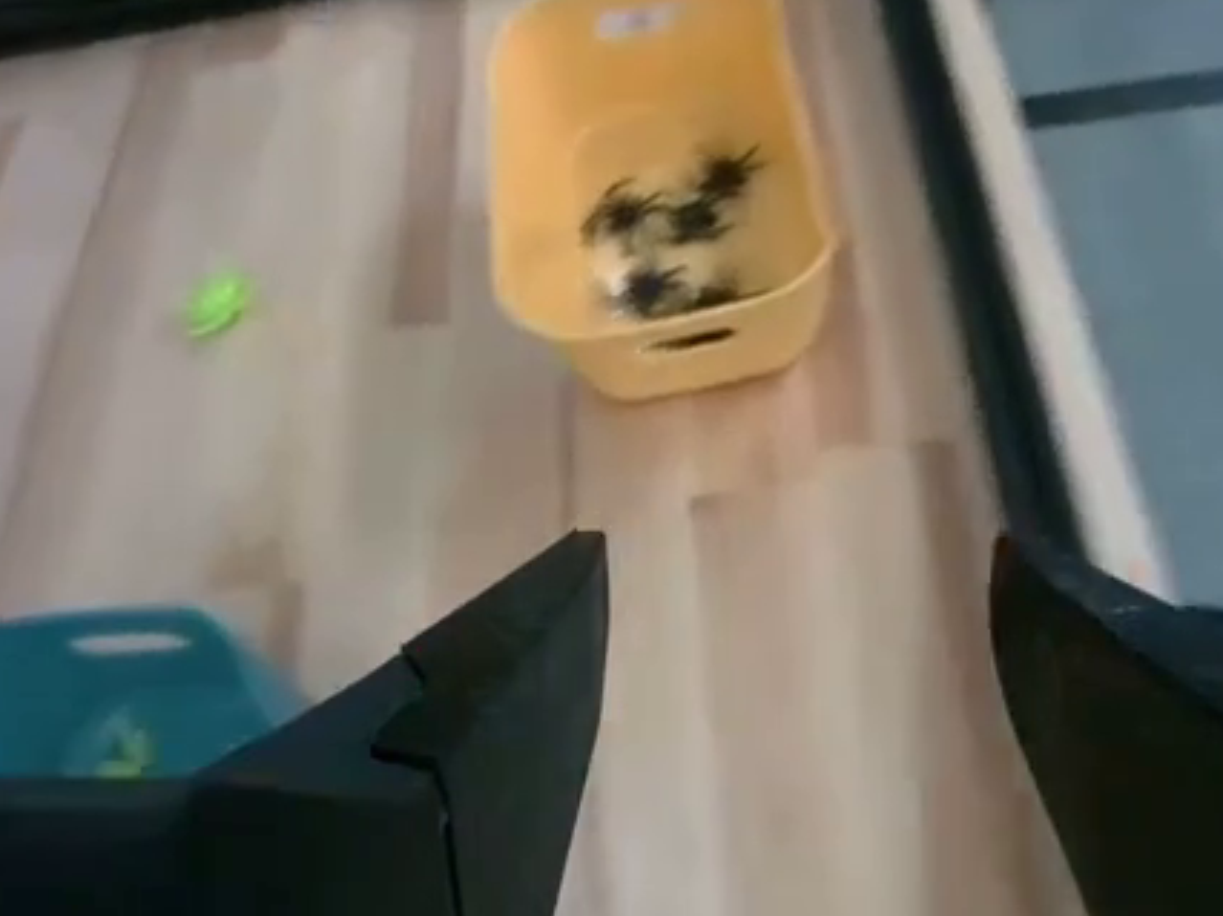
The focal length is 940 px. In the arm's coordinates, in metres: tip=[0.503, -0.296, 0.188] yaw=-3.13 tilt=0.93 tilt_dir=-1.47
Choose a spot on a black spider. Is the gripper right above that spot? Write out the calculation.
Black spider: at (627, 208)
Spot straight below the gripper: (845, 830)
Error right in the image: about -0.069 m
Error up in the image: about 0.219 m
Image right, in the arm's axes = (cos(yaw), sin(yaw)) = (cos(-3.13), sin(-3.13)) = (-1.000, -0.012)
Image up, in the arm's axes = (-sin(yaw), cos(yaw)) = (0.012, -1.000)
Move = error right * image right + error up * image up = -0.069 * (-1.000, -0.012) + 0.219 * (0.012, -1.000) = (0.072, -0.218) m
Target = tip + move = (0.503, -0.296) + (0.072, -0.218) = (0.575, -0.514) m
Length of the move = sqrt(0.072^2 + (-0.218)^2) = 0.230 m
Lined up (within 0.02 m)? 0.230 >= 0.02, so no
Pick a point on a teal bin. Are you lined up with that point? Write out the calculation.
Teal bin: at (110, 693)
Spot straight below the gripper: (845, 830)
Error right in the image: about -0.223 m
Error up in the image: about 0.040 m
Image right, in the arm's axes = (cos(yaw), sin(yaw)) = (cos(-3.13), sin(-3.13)) = (-1.000, -0.012)
Image up, in the arm's axes = (-sin(yaw), cos(yaw)) = (0.012, -1.000)
Move = error right * image right + error up * image up = -0.223 * (-1.000, -0.012) + 0.040 * (0.012, -1.000) = (0.223, -0.037) m
Target = tip + move = (0.503, -0.296) + (0.223, -0.037) = (0.726, -0.333) m
Length of the move = sqrt(0.223^2 + (-0.037)^2) = 0.226 m
Lined up (within 0.02 m)? 0.226 >= 0.02, so no
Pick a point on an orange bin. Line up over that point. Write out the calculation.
Orange bin: at (638, 64)
Spot straight below the gripper: (845, 830)
Error right in the image: about -0.063 m
Error up in the image: about 0.270 m
Image right, in the arm's axes = (cos(yaw), sin(yaw)) = (cos(-3.13), sin(-3.13)) = (-1.000, -0.012)
Image up, in the arm's axes = (-sin(yaw), cos(yaw)) = (0.012, -1.000)
Move = error right * image right + error up * image up = -0.063 * (-1.000, -0.012) + 0.270 * (0.012, -1.000) = (0.066, -0.269) m
Target = tip + move = (0.503, -0.296) + (0.066, -0.269) = (0.569, -0.565) m
Length of the move = sqrt(0.066^2 + (-0.269)^2) = 0.277 m
Lined up to begin with (within 0.02 m)? 0.277 >= 0.02, so no
